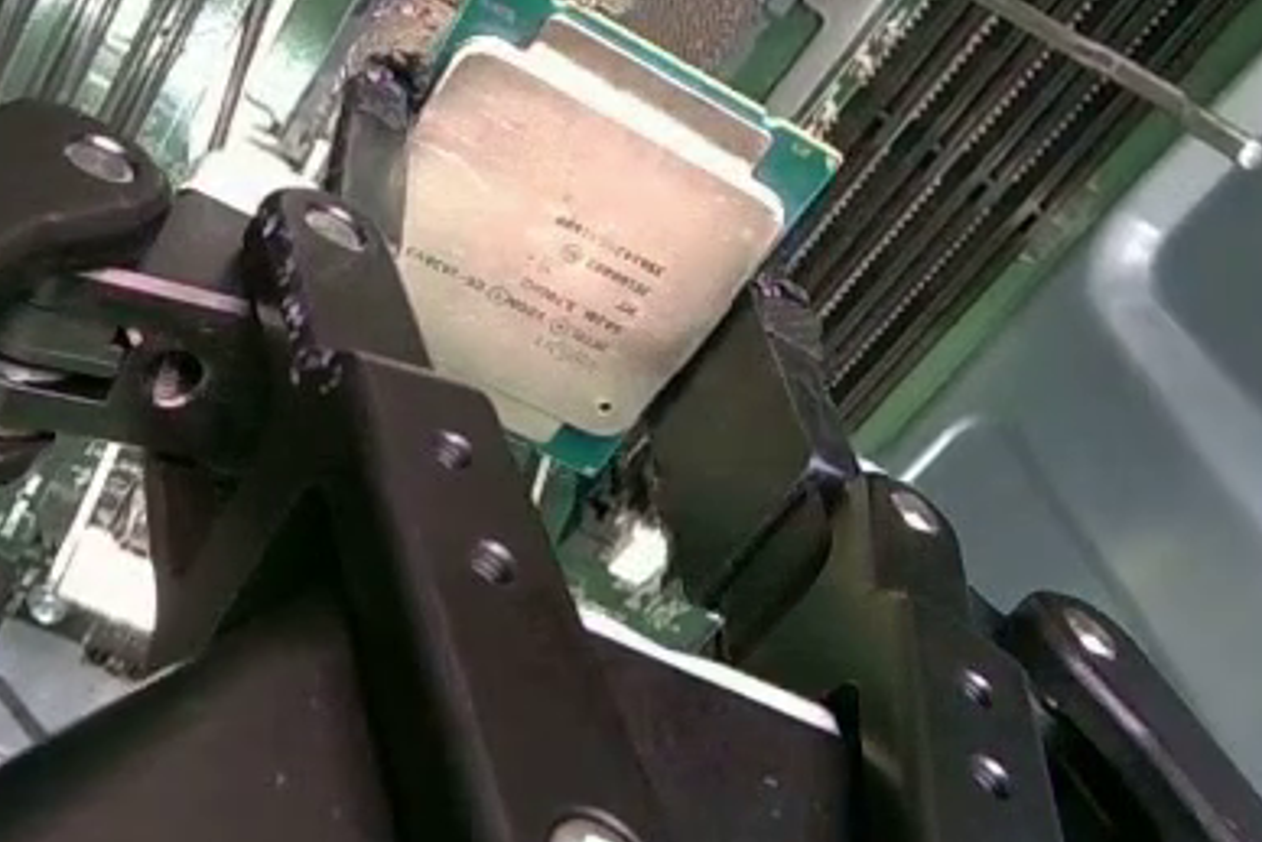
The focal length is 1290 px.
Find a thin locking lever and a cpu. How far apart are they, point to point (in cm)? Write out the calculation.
Thin locking lever: at (1061, 40), depth ≈ 13.4 cm
Cpu: at (587, 235), depth ≈ 14.4 cm
Gap in the image plane ≈ 5.3 cm
Depth gap = 14.4 - 13.4 = 1.0 cm
Straight-line distance = sqrt(gap in the image plane^2 + depth gap^2) = sqrt(5.3^2 + 1.0^2) = 5.4 cm
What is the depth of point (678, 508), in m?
0.144
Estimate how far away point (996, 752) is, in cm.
8.9
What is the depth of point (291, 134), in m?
0.187
